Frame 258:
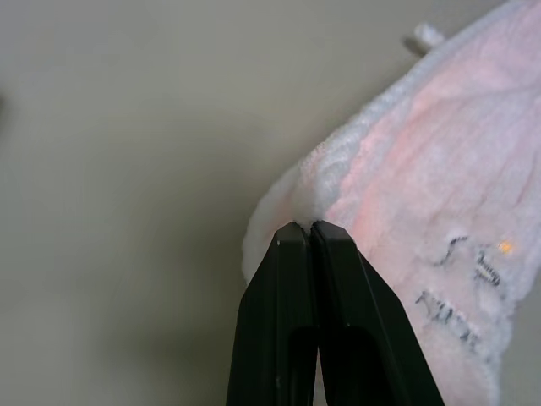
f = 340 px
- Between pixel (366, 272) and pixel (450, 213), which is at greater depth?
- pixel (450, 213)
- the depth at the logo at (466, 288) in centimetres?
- 11.6 cm
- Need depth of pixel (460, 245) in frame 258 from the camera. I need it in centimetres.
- 12.4 cm
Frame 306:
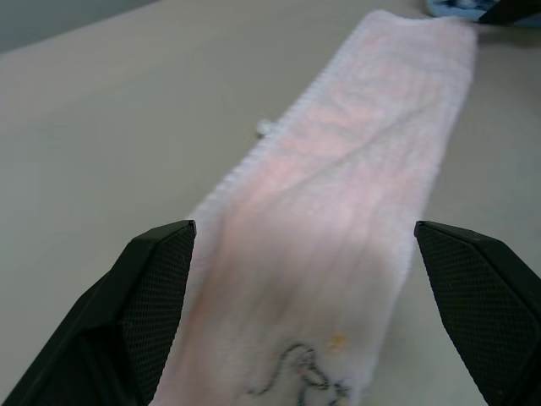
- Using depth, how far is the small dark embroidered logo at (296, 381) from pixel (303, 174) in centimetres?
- 12.4 cm
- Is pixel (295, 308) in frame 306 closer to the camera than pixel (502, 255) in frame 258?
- no
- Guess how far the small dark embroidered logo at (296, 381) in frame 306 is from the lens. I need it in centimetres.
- 14.1 cm
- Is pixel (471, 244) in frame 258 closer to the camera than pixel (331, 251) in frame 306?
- yes
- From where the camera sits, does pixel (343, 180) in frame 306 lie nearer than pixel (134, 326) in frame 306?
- no
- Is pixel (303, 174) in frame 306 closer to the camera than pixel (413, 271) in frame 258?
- no
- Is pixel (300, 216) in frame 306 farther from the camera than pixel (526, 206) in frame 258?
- yes
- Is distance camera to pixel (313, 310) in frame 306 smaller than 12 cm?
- no
